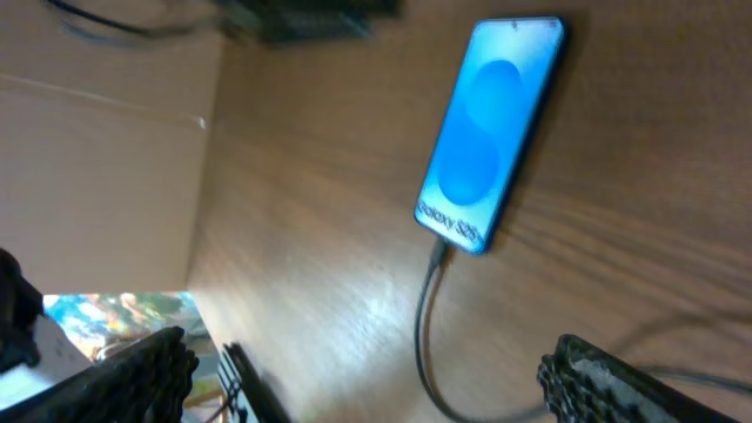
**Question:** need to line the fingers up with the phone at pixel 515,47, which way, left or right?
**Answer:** right

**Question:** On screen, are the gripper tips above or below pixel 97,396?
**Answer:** above

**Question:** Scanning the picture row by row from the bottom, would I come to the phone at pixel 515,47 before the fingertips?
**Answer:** no

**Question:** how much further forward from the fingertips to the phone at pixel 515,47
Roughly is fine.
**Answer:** 204 millimeters

